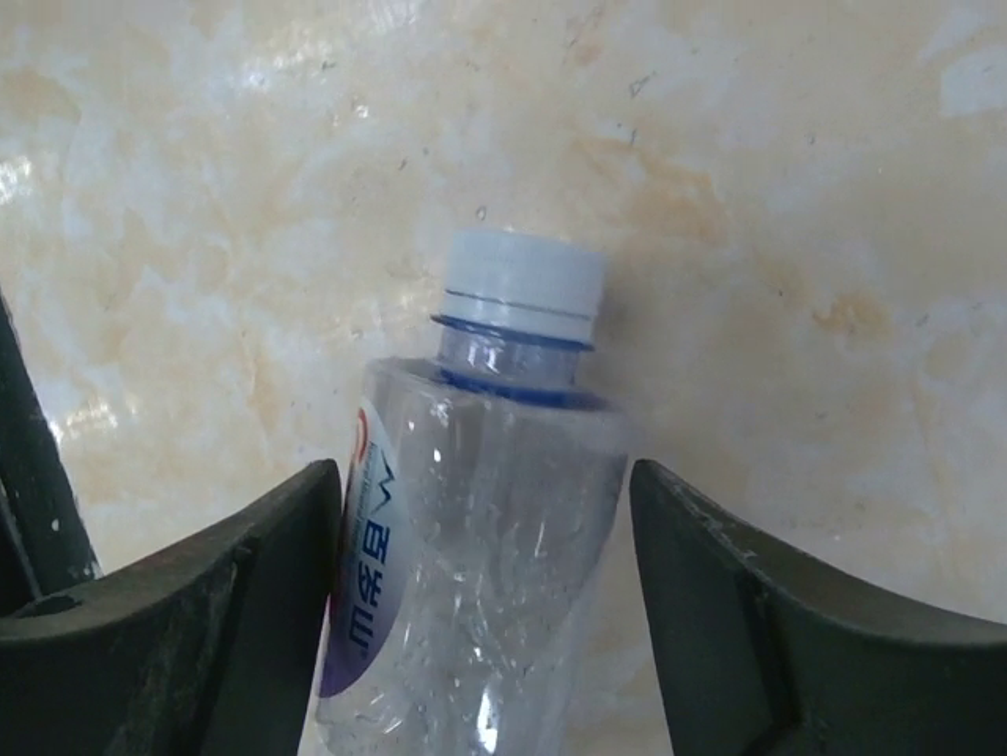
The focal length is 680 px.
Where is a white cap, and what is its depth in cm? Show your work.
Location: (524, 282)
Opposite edges: (448, 268), (600, 299)
Apparent size = √((600 − 448)² + (299 − 268)²) = 155 px
Actual size ≈ 2.9 cm
Distance from the camera = focal length × actual size ÷ apparent size = 680 × 2.9 ÷ 155 = 12.7 cm
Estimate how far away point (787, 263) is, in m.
0.156
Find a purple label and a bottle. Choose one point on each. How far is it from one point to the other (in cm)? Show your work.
Purple label: pixel (362, 605), depth ≈ 12.2 cm
Bottle: pixel (491, 448), depth ≈ 11.6 cm
Gap in the image plane ≈ 3.7 cm
Depth gap = 12.2 − 11.6 = 0.6 cm
Total distance = √(gap in the image plane² + depth gap²) = √(3.7² + 0.6²) = 3.7 cm
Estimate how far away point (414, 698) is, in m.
0.120
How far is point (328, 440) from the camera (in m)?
0.176
